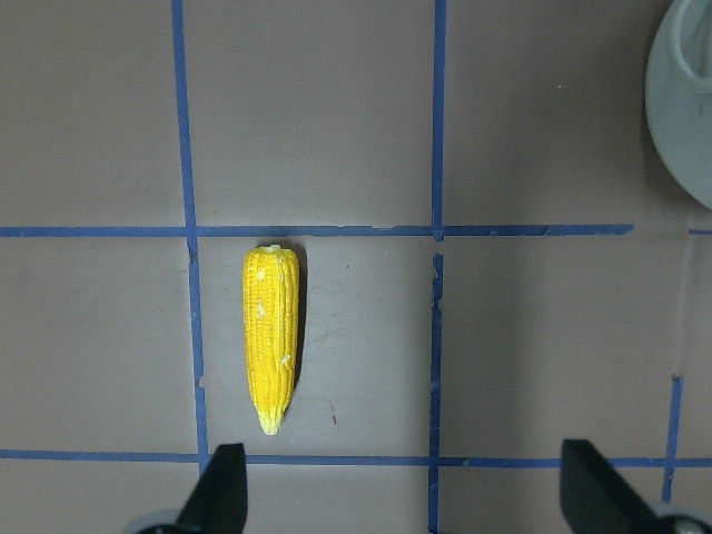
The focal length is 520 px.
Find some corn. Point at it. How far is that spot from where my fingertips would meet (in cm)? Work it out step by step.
Where the fingertips would meet: pixel (399, 454), depth ≈ 16.0 cm
Corn: pixel (270, 272), depth ≈ 46.6 cm
Ahead = object depth - fingertip depth = 46.6 - 16.0 = 30.6 cm
Right of the fingertips ≈ -9.2 cm
Down from the fingertips ≈ -5.5 cm
Straight-line distance = √(ahead² + right² + down²) = √(30.6² + (-9.2)² + (-5.5)²) = 32.4 cm
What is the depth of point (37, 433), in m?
0.550
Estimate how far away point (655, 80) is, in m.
0.444
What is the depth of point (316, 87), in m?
0.482
